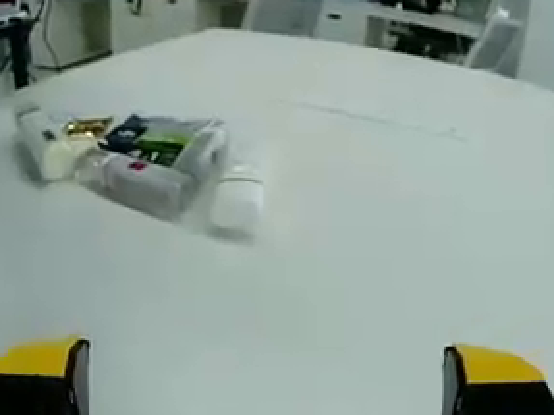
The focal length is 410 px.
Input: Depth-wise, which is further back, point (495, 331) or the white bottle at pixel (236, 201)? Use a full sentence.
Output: Of point (495, 331) and the white bottle at pixel (236, 201), the more remote from the camera is the white bottle at pixel (236, 201).
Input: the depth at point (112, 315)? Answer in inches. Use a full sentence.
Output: In this image, the depth of point (112, 315) is roughly 9.4 in.
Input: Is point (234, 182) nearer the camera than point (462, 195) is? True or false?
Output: true
